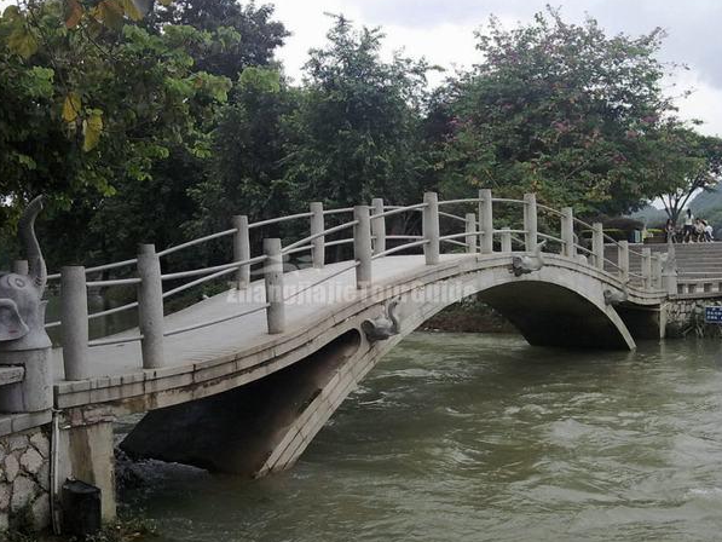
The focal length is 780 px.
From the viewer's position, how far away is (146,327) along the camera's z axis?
17.8 ft

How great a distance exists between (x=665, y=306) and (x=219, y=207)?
10.7 m

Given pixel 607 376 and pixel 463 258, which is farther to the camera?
pixel 607 376

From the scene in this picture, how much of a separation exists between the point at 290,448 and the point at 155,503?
126 centimetres

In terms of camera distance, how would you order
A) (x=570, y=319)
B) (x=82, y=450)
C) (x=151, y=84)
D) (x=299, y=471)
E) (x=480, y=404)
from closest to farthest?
1. (x=82, y=450)
2. (x=151, y=84)
3. (x=299, y=471)
4. (x=480, y=404)
5. (x=570, y=319)

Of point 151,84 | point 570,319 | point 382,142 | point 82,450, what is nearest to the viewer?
point 82,450

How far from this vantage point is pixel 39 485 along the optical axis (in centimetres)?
465

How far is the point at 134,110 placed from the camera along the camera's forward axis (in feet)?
19.8

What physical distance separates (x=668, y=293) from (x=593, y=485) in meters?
10.4

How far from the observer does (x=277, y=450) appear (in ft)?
22.3

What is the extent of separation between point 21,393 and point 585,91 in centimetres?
1799

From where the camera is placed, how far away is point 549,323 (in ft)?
50.0

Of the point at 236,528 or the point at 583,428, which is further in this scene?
the point at 583,428

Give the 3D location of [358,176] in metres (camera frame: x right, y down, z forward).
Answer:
(-0.06, -2.15, 17.64)

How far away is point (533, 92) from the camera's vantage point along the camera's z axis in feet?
66.3

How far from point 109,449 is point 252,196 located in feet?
46.8

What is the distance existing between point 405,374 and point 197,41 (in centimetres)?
702

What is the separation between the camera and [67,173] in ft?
21.0

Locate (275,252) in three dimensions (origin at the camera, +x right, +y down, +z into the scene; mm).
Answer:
(-722, -158, 6533)

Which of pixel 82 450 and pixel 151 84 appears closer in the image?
pixel 82 450

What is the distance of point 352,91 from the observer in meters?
17.4

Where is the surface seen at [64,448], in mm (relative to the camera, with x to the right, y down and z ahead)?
(-1839, 1100, 4806)

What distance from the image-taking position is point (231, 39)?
7.72 meters
